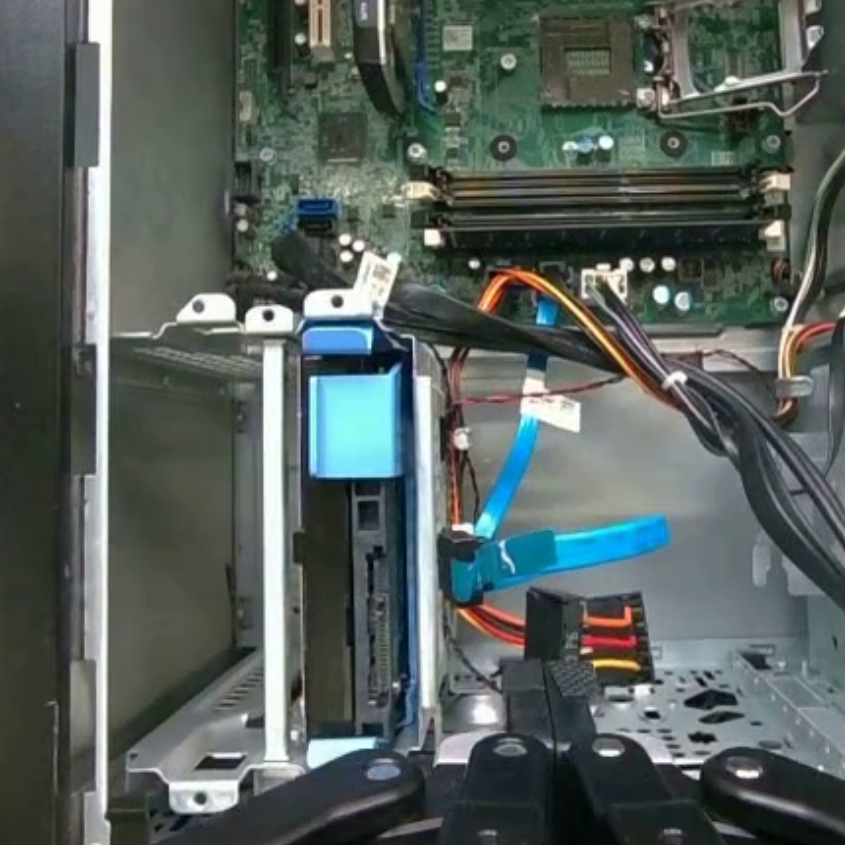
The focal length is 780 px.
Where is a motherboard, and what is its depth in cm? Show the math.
Location: (456, 111)
Edge pixels: (236, 122), (783, 122)
Span in the image = 783 - 236 = 547 px
Physical span: about 24.1 cm
Distance = focal length * physical span / span in the image = 780 * 24.1 / 547 = 34.4 cm
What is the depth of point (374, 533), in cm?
20.1
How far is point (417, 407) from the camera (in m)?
0.209
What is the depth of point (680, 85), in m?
0.337
